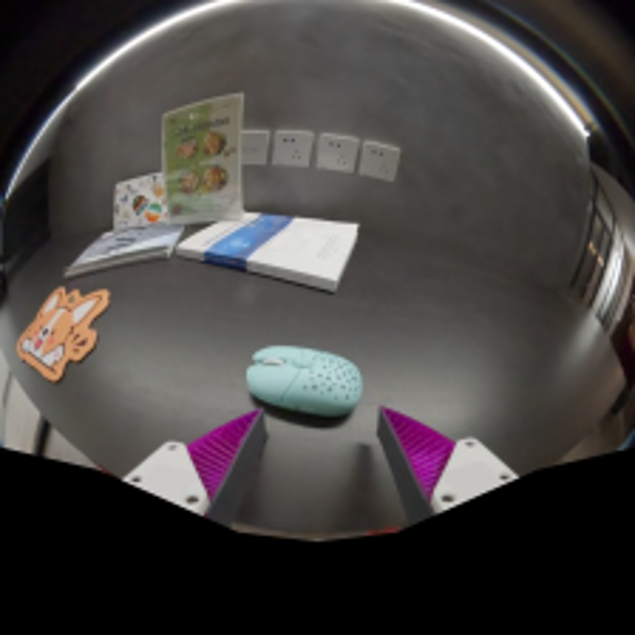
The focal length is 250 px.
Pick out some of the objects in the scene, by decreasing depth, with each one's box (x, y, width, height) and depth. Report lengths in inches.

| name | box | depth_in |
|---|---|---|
| white patterned card | [113, 173, 54, 57] | 19.4 |
| white wall socket | [360, 142, 40, 39] | 18.9 |
| white wall socket | [318, 133, 42, 40] | 18.8 |
| white wall socket | [272, 130, 43, 37] | 18.6 |
| white wall socket | [241, 130, 28, 34] | 18.1 |
| grey booklet | [65, 227, 119, 51] | 16.0 |
| white and blue book | [176, 213, 181, 79] | 15.8 |
| mint green computer mouse | [247, 346, 116, 71] | 7.8 |

